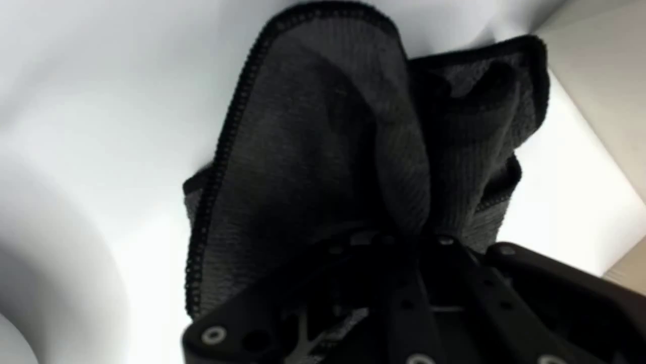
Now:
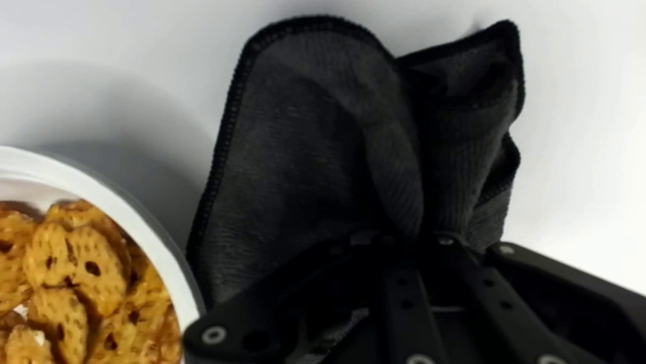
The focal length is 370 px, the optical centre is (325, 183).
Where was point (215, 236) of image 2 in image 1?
moved
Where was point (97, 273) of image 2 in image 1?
out of view
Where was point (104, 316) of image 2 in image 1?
out of view
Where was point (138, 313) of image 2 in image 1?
out of view
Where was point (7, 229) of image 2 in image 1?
out of view
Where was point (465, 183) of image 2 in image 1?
moved
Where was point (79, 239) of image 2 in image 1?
out of view
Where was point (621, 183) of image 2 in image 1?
hidden
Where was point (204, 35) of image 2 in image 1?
[117, 134]
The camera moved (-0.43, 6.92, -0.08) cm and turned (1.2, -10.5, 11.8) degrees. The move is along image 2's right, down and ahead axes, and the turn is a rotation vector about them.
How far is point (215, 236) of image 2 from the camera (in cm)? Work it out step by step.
In image 1: it moved, so can't triangulate
Depth ≈ 14.2 cm
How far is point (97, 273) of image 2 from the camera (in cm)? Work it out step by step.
In image 1: out of view, so can't triangulate
Depth ≈ 16.3 cm
